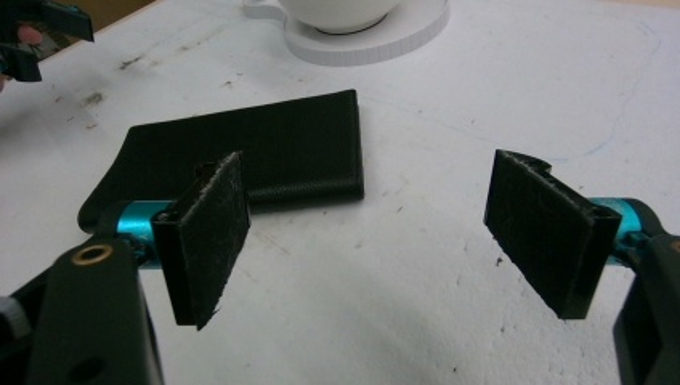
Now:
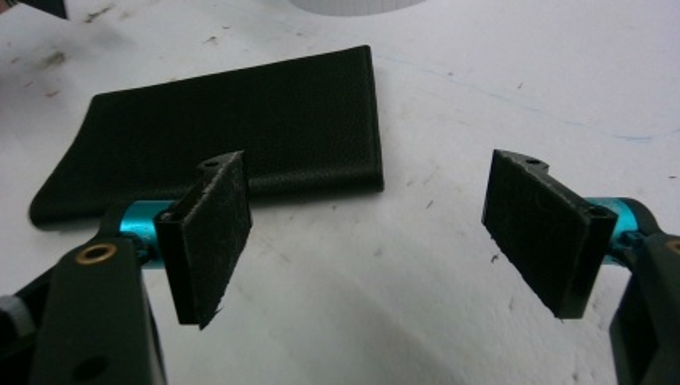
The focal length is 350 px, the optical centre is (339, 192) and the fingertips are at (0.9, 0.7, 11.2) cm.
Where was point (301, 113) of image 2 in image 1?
[300, 140]
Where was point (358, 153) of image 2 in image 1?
[344, 169]
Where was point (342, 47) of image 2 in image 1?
[334, 90]
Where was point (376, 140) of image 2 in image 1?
[358, 159]
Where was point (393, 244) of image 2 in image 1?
[372, 240]
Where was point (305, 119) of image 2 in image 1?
[303, 144]
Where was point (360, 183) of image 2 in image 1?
[345, 193]
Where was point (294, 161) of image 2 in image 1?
[293, 175]
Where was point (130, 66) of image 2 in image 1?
[159, 104]
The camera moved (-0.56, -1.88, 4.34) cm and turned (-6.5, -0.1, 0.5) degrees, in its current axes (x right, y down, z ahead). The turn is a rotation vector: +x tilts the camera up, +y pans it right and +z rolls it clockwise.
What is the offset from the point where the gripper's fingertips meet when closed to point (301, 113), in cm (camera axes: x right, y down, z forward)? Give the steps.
In image 1: (300, 140)
Lens distortion: small
With the camera's turn undone = (300, 140) rotated by (6.5, 0.1, -0.5) degrees = (299, 99)
Shift in y = 99 - 113 = -14 px
Pixels from centre = 99 - 192 = -93 px
Depth = (focal length · move down - pixels from centre · move ahead) / shift = (350 · (-1.88) - (-93) · 4.34) / (-14) = (-658 - (-403.62)) / (-14) = -254.38 / (-14) = 18.2 cm
Right of the camera = (x - centre x) · depth / focal length = (301 - 339) · 18.2 / 350 = -2.0 cm
Down from the camera = (y - centre y) · depth / focal length = (113 - 192) · 18.2 / 350 = -4.1 cm
From the fingertips = (right, down, depth) - fingertips = (-2.0, -4.1, 18.2) - (0.9, 0.7, 11.2) = (-2.9, -4.8, 7.0) cm
If I closed now, would that point be between the fingertips? no
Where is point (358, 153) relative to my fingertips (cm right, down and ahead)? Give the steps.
In image 1: (344, 169)
Lens distortion: small
With the camera's turn undone = (344, 169) rotated by (6.5, 0.1, -0.5) degrees = (344, 129)
Shift in y = 129 - 153 = -24 px
Pixels from centre = 129 - 192 = -63 px
Depth = (focal length · move down - pixels from centre · move ahead) / shift = (350 · (-1.88) - (-63) · 4.34) / (-24) = (-658 - (-273.42)) / (-24) = -384.58 / (-24) = 16.0 cm
Right of the camera = (x - centre x) · depth / focal length = (358 - 339) · 16.0 / 350 = 0.9 cm
Down from the camera = (y - centre y) · depth / focal length = (153 - 192) · 16.0 / 350 = -1.8 cm
From the fingertips = (right, down, depth) - fingertips = (0.9, -1.8, 16.0) - (0.9, 0.7, 11.2) = (0.0, -2.5, 4.8) cm
If I closed now, would that point be between the fingertips? no
